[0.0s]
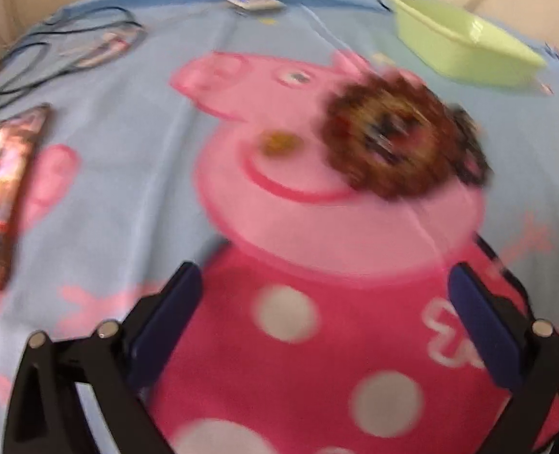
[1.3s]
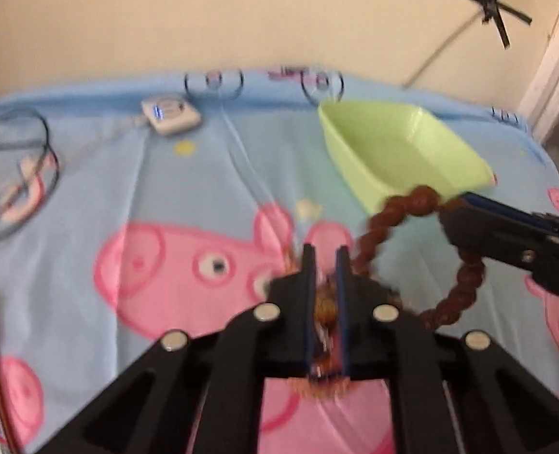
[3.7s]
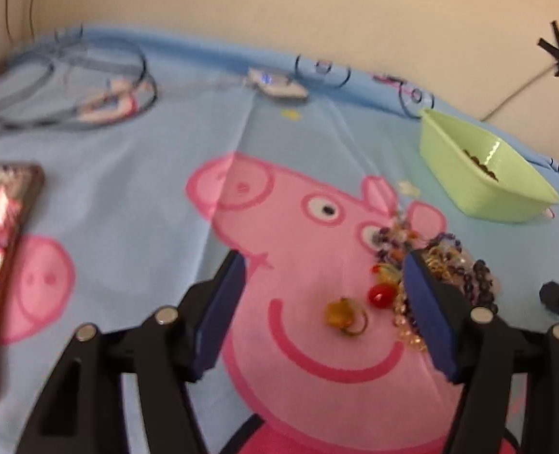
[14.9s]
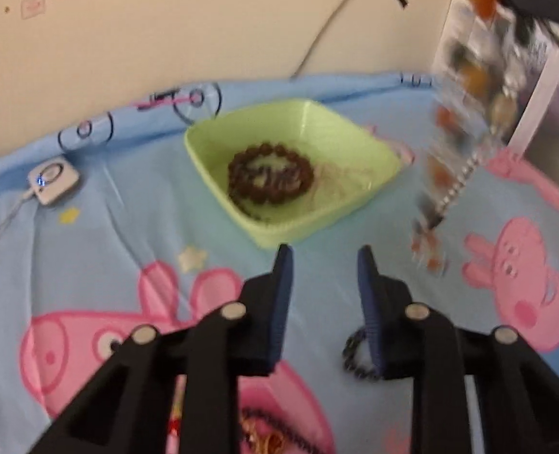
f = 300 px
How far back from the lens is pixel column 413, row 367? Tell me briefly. It's about 2.5 inches away.
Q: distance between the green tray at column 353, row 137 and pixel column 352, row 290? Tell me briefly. Somewhere around 6.8 inches.
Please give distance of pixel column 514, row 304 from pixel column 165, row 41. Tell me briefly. It comes to 19.7 inches.
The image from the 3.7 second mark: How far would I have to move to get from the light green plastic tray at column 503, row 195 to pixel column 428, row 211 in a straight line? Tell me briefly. 3.1 inches or so.
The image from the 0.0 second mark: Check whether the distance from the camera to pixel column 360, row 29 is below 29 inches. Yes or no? yes
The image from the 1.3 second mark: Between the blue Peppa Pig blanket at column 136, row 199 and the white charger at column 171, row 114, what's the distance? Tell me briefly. 5.6 inches or so.
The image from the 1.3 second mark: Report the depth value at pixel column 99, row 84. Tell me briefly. Roughly 13.2 inches from the viewpoint.
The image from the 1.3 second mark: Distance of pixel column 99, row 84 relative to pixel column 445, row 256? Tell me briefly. Approximately 19.2 inches.
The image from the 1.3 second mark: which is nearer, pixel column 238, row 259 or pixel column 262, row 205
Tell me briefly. Pixel column 238, row 259 is closer to the camera.
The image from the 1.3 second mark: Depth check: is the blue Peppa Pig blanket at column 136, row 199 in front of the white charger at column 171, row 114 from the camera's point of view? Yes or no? yes
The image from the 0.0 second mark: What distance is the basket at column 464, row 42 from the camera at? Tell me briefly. Approximately 7.5 inches.
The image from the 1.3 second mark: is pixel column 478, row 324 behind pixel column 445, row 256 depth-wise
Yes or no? no
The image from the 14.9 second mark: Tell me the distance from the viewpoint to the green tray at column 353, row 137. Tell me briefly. It's about 12.4 inches away.
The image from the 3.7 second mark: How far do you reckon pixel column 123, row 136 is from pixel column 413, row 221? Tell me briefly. Around 10.4 inches, point to point.
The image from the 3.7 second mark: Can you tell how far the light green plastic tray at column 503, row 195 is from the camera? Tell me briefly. Approximately 8.7 inches.
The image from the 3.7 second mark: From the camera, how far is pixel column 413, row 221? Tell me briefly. About 9.3 inches.
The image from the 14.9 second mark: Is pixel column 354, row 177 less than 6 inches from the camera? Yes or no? no
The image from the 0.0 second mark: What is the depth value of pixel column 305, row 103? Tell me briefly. Depth: 7.8 inches.
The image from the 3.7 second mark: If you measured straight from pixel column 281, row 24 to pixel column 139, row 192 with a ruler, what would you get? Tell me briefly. 13.1 inches
